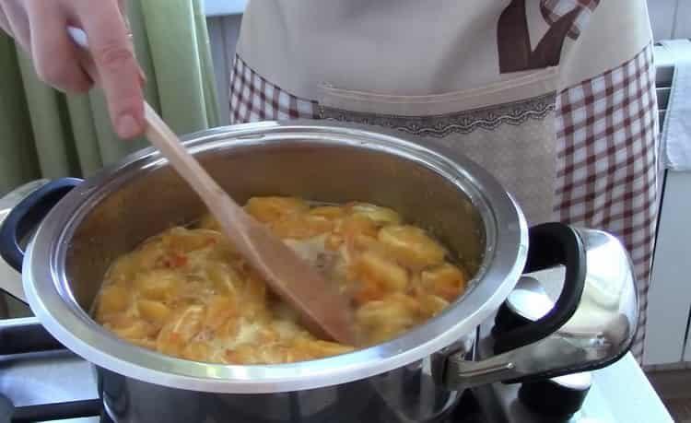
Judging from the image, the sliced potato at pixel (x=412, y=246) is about 1.7 inches long.
